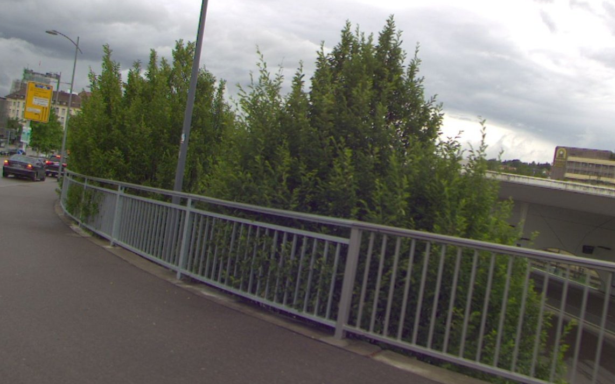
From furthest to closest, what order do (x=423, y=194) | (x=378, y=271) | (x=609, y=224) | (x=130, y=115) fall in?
(x=609, y=224)
(x=130, y=115)
(x=423, y=194)
(x=378, y=271)

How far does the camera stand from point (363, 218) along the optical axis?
17.6 ft

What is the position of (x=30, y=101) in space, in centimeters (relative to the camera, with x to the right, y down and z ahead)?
(-2807, -889, 5515)

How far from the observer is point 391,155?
5.71 m

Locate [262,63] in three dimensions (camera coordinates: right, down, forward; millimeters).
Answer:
(-483, -1357, 5815)

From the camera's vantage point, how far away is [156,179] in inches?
423

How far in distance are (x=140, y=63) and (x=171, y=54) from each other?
903mm

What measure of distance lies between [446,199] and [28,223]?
338 inches

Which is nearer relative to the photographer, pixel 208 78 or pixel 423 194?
pixel 423 194

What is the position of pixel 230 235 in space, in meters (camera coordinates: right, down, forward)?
(-0.81, 0.45, 5.69)

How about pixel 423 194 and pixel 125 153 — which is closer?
pixel 423 194

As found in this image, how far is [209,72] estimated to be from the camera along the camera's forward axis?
10.9m

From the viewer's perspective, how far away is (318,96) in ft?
19.4

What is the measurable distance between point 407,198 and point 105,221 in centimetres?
591

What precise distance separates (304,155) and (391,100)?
1441 mm

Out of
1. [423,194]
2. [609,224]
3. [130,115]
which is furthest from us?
[609,224]

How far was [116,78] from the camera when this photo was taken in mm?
10911

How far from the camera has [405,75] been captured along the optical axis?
6462 millimetres

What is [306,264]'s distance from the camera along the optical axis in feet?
16.7

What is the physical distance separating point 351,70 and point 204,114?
518 cm

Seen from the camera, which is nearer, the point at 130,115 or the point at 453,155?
the point at 453,155

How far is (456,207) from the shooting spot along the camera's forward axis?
5317 mm

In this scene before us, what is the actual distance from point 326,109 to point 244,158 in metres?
1.40
